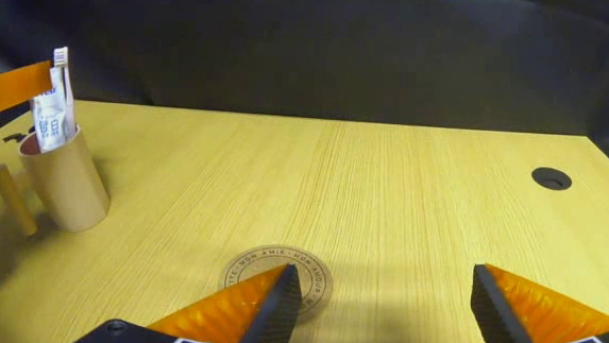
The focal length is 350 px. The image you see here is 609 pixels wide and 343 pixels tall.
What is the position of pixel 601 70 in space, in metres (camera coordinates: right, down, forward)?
(0.424, -0.155, 0.335)

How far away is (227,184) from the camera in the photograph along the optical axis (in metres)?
0.402

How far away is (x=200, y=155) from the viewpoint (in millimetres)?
459

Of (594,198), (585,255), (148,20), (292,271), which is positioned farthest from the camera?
(148,20)

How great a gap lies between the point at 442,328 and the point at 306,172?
26.0cm

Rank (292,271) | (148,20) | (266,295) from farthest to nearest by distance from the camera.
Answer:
(148,20) → (292,271) → (266,295)

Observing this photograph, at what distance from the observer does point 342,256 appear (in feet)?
0.972

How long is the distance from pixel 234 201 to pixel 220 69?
0.241m

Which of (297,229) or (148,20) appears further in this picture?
(148,20)

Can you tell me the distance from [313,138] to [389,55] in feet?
0.562

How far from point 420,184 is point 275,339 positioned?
12.16 inches

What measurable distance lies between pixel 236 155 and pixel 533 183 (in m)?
0.385

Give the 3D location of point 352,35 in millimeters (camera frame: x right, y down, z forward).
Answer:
(56, -196, 402)

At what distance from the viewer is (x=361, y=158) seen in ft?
1.431

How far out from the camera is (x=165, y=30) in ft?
1.446

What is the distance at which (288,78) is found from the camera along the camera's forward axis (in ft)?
1.567

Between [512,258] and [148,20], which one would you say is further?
[148,20]

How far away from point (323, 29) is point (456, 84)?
204 mm

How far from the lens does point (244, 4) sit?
391mm

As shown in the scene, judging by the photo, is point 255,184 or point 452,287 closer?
point 452,287

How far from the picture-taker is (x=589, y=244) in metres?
0.247

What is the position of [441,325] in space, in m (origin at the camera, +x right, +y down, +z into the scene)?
(0.093, 0.136, 0.219)

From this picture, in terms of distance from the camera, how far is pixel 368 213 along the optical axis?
344 millimetres
